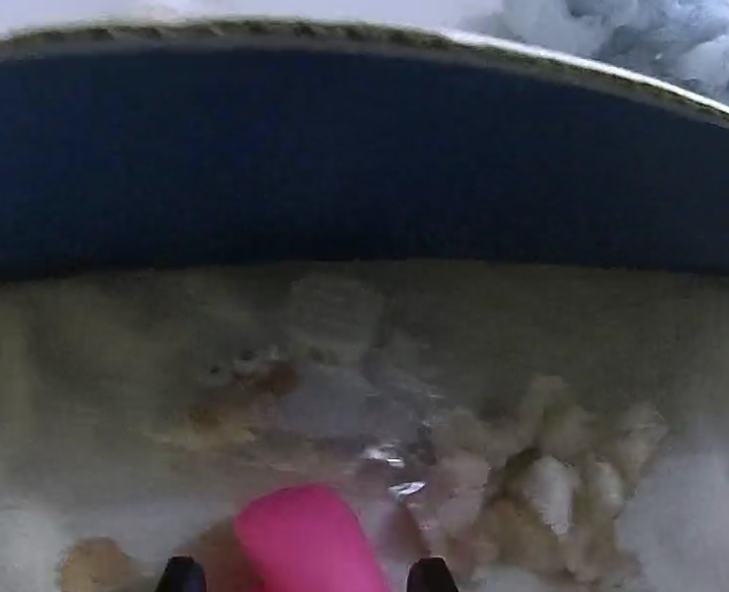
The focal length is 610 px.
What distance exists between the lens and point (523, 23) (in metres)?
0.162

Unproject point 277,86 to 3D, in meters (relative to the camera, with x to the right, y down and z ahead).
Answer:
(-0.008, -0.022, 0.059)

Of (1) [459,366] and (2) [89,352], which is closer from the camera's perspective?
(2) [89,352]

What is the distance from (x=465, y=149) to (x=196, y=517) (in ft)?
0.324

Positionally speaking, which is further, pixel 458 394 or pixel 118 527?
pixel 458 394

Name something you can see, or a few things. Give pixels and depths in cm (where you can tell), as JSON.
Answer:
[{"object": "open cardboard box", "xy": [213, 176], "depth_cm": 8.6}, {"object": "crinkled clear wrapper", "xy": [361, 412]}]

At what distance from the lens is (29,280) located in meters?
0.141

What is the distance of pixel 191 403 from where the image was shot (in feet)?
0.452

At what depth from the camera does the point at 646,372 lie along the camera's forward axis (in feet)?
0.572

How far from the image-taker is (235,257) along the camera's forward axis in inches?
5.68

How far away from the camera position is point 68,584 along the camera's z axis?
0.369 ft

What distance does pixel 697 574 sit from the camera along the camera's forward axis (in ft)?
0.492

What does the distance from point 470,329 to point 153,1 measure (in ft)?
0.419

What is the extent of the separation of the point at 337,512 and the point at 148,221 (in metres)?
0.064

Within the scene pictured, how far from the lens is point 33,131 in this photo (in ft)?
0.198

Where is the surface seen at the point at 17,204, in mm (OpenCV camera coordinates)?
(-54, -17, 84)

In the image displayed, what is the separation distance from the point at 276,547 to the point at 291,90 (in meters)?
0.076

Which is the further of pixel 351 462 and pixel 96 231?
pixel 351 462
